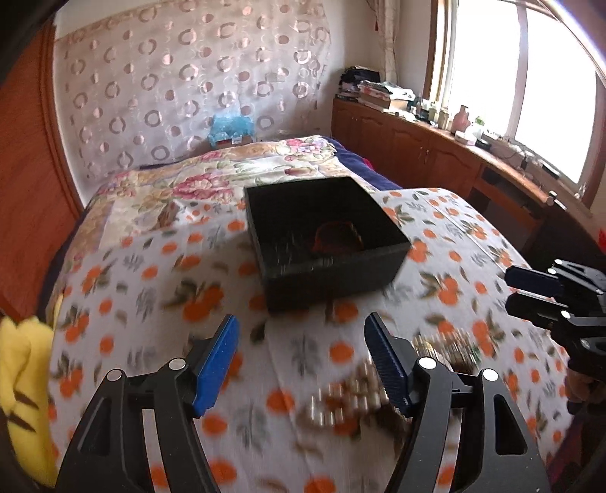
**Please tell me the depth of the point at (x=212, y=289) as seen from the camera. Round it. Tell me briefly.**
It's roughly 21 cm from the lens.

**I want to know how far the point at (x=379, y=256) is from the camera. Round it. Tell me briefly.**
That's 18 cm.

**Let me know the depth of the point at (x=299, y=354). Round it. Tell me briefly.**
Looks like 17 cm.

